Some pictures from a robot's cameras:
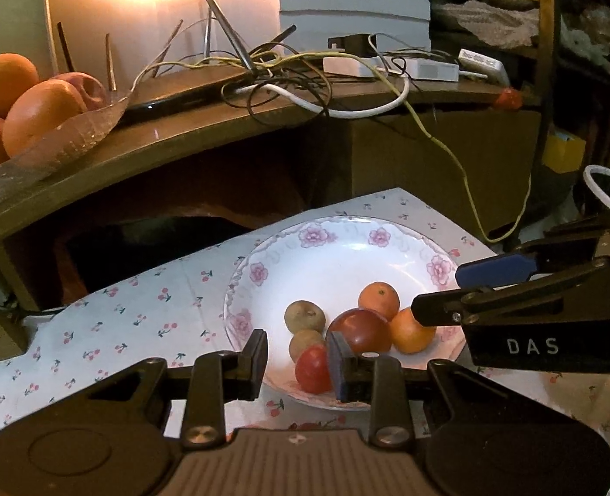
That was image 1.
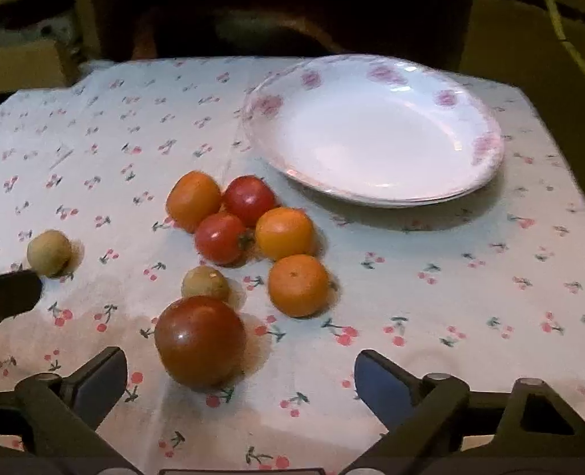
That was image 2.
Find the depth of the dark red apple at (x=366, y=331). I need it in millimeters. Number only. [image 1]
194
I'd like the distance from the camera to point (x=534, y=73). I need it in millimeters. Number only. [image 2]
375
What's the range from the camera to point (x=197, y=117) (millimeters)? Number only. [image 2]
343
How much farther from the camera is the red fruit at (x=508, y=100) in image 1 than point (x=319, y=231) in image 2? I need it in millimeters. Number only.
142
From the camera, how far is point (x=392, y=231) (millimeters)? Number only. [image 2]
255
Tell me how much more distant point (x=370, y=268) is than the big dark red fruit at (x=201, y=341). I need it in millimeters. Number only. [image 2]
67
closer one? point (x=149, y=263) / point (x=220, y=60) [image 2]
point (x=149, y=263)
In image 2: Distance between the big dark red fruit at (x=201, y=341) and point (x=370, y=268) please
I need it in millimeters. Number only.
109
